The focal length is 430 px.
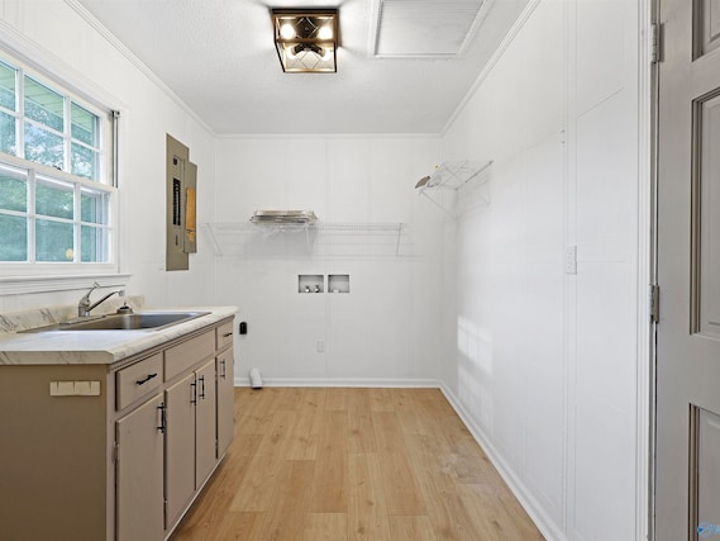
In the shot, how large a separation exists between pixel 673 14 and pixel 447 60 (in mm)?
1618

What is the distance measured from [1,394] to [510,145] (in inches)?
99.9

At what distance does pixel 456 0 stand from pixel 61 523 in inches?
101

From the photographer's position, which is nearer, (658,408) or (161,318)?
(658,408)

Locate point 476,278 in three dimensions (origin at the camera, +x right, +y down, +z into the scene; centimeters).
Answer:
(84, 6, 316)

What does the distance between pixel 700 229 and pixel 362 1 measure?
178 cm

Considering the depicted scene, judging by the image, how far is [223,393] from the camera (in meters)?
2.46

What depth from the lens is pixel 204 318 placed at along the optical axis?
7.02 ft

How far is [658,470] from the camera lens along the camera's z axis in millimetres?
1308

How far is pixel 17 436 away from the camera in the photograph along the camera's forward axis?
130 centimetres

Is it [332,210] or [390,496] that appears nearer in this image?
[390,496]

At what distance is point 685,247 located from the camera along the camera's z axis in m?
1.20

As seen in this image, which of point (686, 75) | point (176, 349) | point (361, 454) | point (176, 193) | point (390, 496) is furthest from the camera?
point (176, 193)

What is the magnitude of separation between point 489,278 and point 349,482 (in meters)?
1.53

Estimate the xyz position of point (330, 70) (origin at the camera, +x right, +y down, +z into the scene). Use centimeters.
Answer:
(-19, -127, 273)

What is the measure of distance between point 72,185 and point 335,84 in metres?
1.81

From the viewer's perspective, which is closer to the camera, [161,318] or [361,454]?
[161,318]

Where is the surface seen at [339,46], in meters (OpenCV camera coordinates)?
(-0.12, -1.31, 2.51)

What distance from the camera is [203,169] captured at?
13.0 feet

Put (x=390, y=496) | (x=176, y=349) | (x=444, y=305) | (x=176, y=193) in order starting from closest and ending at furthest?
(x=176, y=349) < (x=390, y=496) < (x=176, y=193) < (x=444, y=305)

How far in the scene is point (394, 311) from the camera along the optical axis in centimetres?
428

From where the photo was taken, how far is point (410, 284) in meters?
4.28

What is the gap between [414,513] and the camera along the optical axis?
2.12 m
